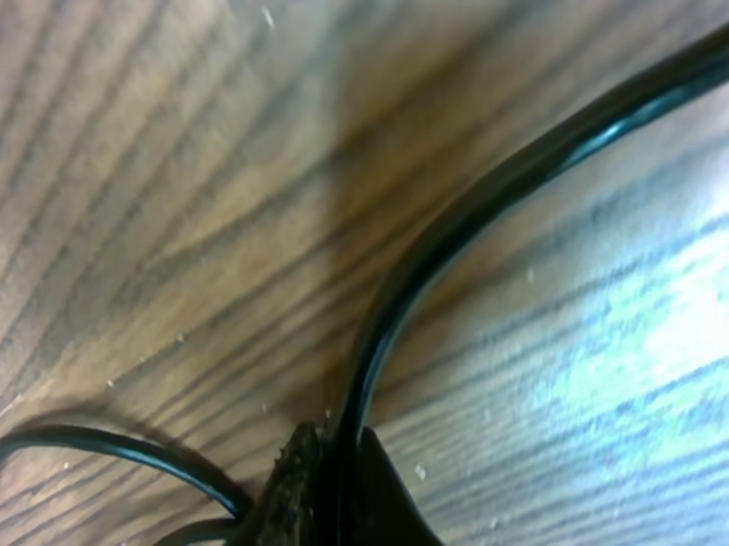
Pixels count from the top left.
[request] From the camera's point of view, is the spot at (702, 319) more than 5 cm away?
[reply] yes
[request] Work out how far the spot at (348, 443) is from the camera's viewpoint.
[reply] 8.2 cm
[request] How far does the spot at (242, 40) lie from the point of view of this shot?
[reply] 7.5 cm
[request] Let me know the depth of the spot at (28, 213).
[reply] 9.4 cm
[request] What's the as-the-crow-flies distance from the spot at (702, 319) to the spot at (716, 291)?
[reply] 0.5 cm
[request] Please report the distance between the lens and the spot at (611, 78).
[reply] 6.9 cm
